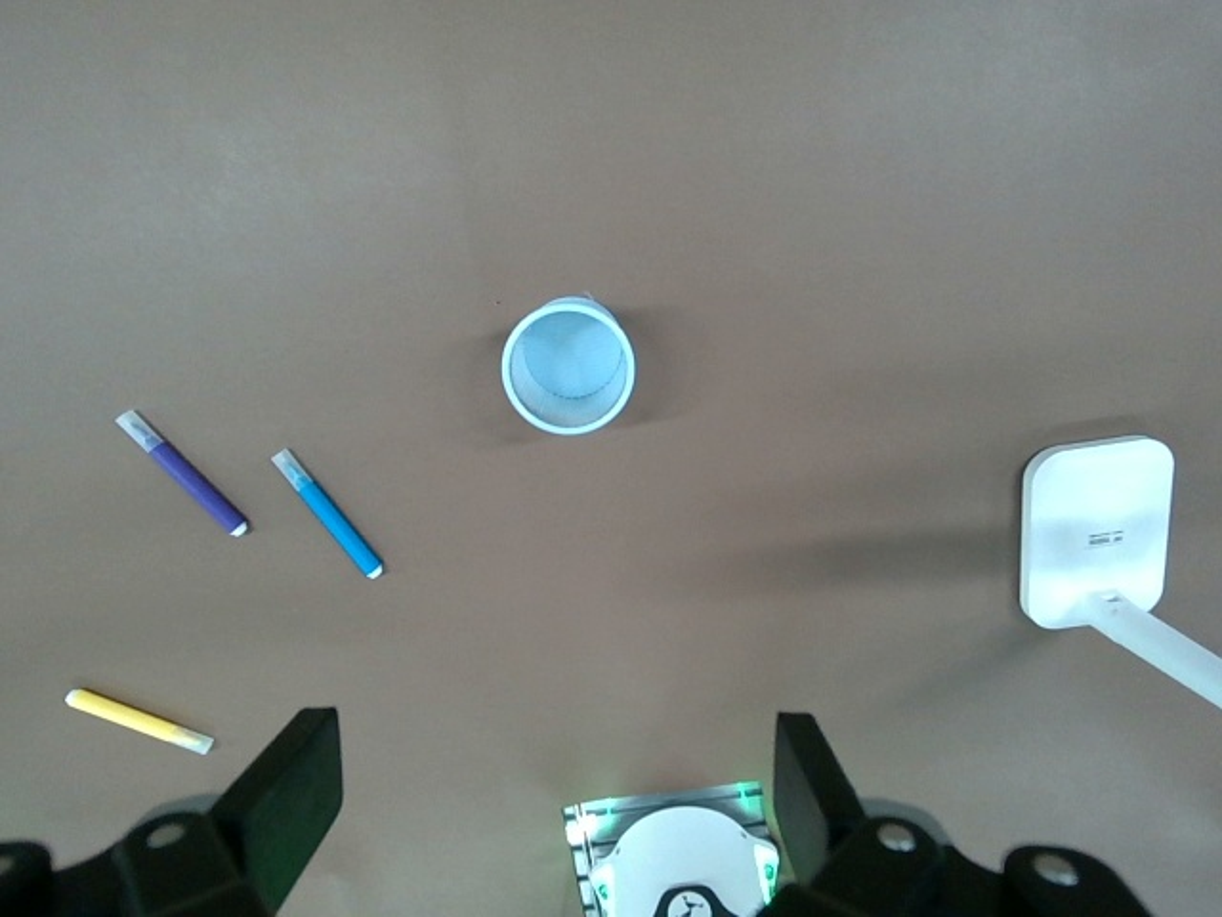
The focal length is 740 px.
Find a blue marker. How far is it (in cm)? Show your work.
Pixel: (316, 497)
Endpoints: (278, 453), (379, 575)
Size in the image = sqrt((379 - 278)**2 + (575 - 453)**2) = 158 px
True size ~ 13.3 cm
Depth = focal length * true size / size in the image = 740 * 13.3 / 158 = 62.3 cm
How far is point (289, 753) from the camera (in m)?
0.13
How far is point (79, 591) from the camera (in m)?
0.65
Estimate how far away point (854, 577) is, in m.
0.66
